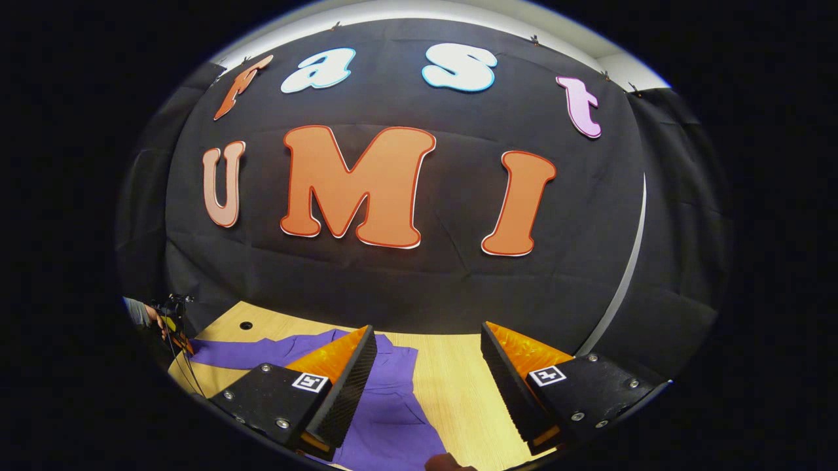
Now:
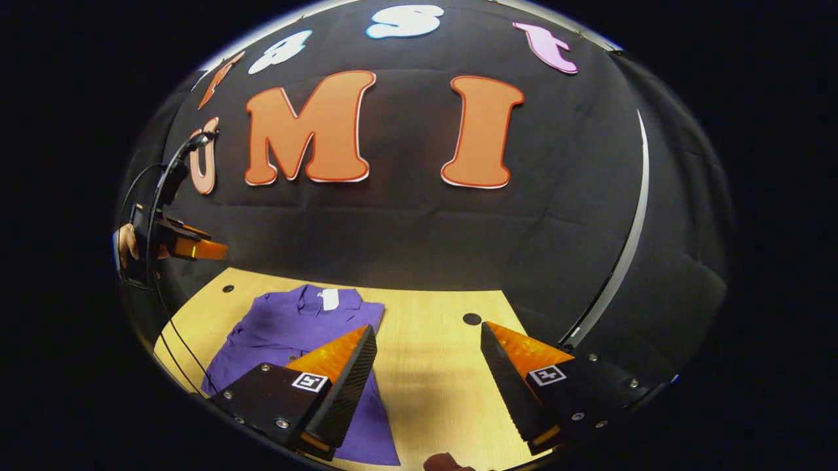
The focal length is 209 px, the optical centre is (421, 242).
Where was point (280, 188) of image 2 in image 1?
[321, 242]
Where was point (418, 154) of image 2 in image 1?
[465, 226]
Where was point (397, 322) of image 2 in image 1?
[427, 364]
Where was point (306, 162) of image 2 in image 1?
[357, 223]
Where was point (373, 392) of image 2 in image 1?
[424, 425]
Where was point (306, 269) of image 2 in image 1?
[334, 315]
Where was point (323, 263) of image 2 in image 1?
[357, 313]
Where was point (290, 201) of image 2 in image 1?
[330, 255]
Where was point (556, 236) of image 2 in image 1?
[562, 288]
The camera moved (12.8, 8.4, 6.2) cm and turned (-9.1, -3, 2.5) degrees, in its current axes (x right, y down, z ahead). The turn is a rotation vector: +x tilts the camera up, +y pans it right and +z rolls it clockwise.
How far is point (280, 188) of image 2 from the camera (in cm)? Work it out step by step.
Match in image 1: (321, 242)
Lens distortion: too large to triangulate
Estimated depth: about 41.1 cm
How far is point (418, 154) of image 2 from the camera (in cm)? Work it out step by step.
Match in image 1: (465, 226)
Lens distortion: too large to triangulate
Estimated depth: about 39.4 cm
